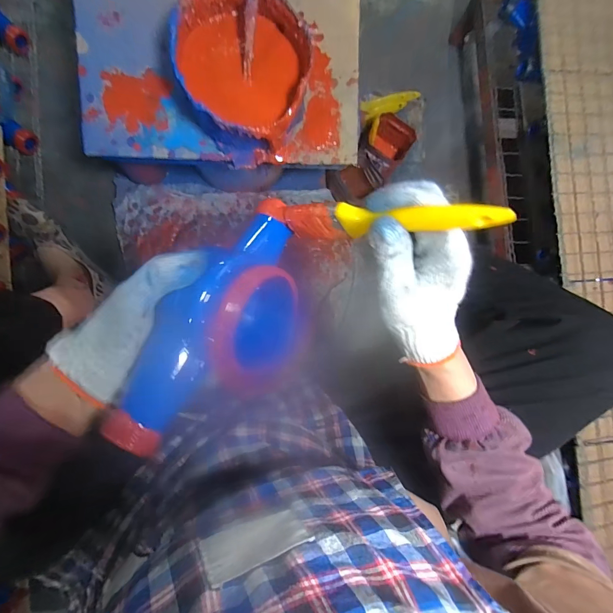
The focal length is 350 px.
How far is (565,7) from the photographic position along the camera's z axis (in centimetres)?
60.0

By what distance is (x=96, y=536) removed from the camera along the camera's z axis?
337 mm

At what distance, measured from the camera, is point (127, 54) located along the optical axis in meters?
0.46

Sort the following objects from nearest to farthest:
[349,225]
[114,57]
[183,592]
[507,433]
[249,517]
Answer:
1. [183,592]
2. [249,517]
3. [349,225]
4. [507,433]
5. [114,57]

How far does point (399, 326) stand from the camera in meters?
0.27

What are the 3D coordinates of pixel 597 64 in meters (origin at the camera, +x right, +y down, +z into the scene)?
(0.505, -0.419, 0.608)

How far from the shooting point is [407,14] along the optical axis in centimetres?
77.3

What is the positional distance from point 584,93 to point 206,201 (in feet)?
2.31

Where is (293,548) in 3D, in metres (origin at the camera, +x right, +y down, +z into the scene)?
(-0.007, 0.133, 0.192)

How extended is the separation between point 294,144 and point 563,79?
1.629ft

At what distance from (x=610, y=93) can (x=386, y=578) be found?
0.83 metres

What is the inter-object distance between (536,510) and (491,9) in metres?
0.88

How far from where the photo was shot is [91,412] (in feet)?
0.85

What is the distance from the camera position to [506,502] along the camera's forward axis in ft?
0.95

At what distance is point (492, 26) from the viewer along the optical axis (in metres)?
0.70

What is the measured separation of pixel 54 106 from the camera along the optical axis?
2.262 feet

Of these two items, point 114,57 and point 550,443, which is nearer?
point 550,443

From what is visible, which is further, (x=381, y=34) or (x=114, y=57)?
(x=381, y=34)

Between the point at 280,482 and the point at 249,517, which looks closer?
the point at 249,517

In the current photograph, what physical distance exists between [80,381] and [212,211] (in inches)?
20.28

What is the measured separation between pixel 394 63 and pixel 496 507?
88.2 centimetres

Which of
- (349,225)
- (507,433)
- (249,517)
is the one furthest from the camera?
(507,433)

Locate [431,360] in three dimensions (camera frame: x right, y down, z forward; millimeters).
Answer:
(102, 44, 285)
